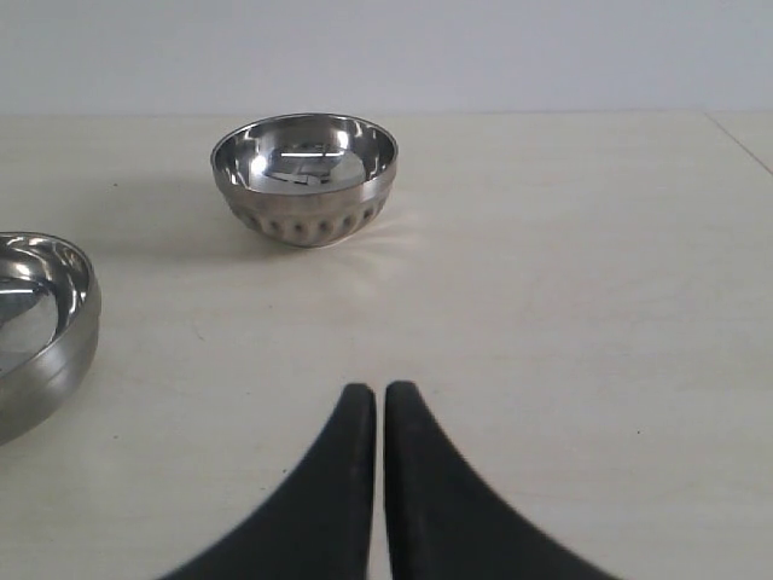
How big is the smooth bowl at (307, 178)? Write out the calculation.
Actual span ~ 12.4 cm
Opposite edges: (215, 180), (393, 180)
Span in pixels = 393 - 215 = 178 px
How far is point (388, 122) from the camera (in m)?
0.649
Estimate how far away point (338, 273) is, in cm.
43.0
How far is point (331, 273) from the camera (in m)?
0.430
